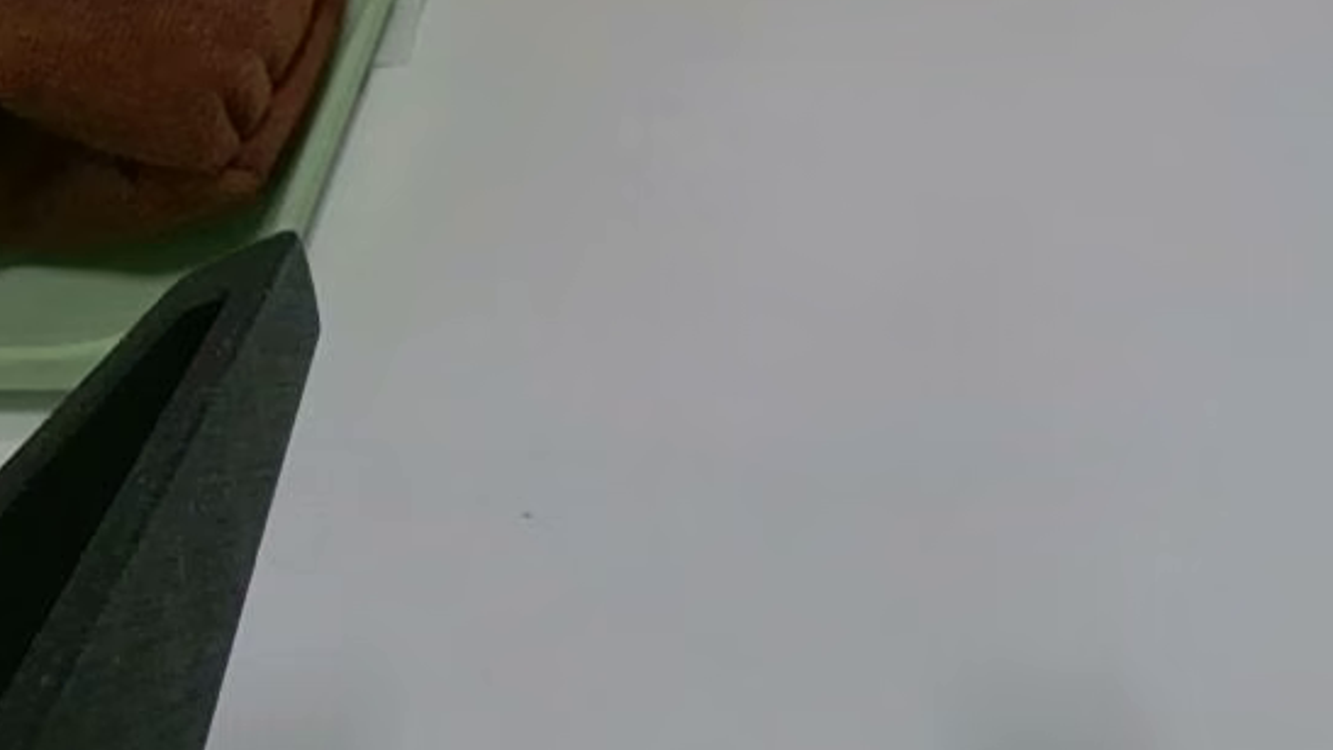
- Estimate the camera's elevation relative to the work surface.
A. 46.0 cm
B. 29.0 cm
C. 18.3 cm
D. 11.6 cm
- C
